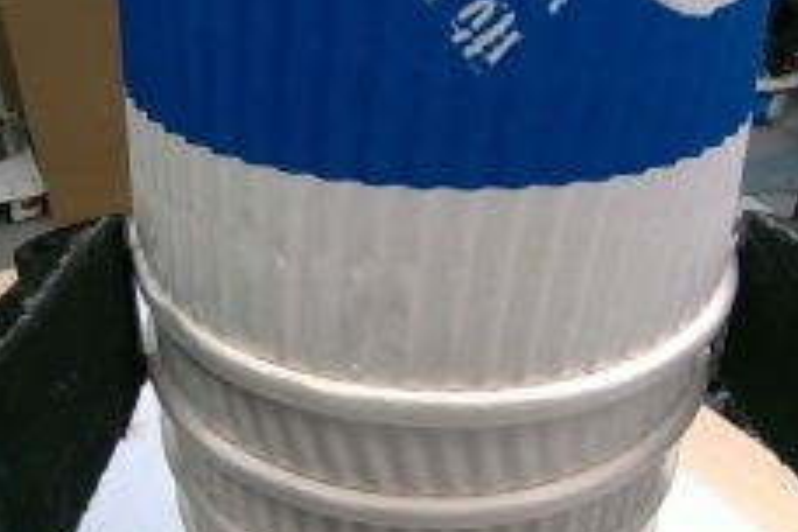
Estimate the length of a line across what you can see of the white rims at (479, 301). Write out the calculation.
True size ~ 6.4 cm
Edges: (141, 301), (733, 301)
Apparent size = 733 - 141 = 592 px
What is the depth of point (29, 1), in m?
1.617
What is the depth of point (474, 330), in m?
0.066
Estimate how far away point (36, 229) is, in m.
1.868
